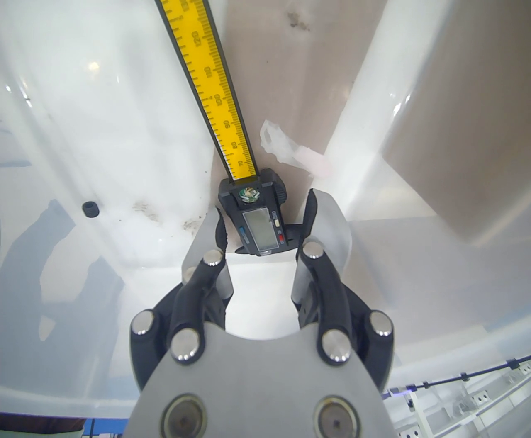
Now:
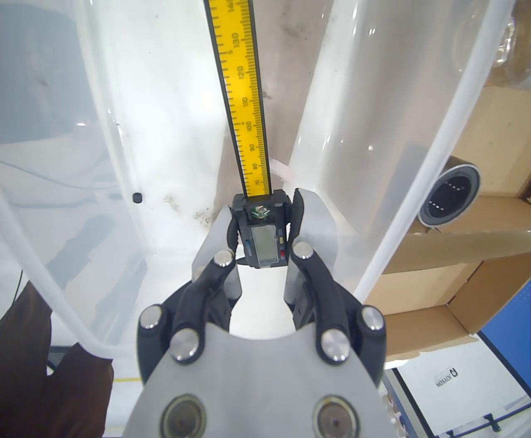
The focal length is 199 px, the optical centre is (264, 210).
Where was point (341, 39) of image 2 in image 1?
out of view
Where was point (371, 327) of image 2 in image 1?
on the gripper
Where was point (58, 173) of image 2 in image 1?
out of view
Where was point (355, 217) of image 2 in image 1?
[476, 212]
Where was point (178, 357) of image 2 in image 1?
on the gripper
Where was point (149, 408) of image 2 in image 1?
on the gripper
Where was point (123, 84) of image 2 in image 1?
out of view
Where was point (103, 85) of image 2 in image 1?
out of view
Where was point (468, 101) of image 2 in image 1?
out of view
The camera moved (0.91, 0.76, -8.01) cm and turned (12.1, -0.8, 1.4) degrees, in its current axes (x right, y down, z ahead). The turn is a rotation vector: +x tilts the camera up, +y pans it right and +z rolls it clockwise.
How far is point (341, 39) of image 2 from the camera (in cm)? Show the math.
Same point in image 1: out of view, so can't triangulate
Depth by eye: about 13.2 cm
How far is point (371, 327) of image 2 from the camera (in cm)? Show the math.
Same point in image 1: it moves with the camera, so can't triangulate
Depth by eye: about 6.5 cm
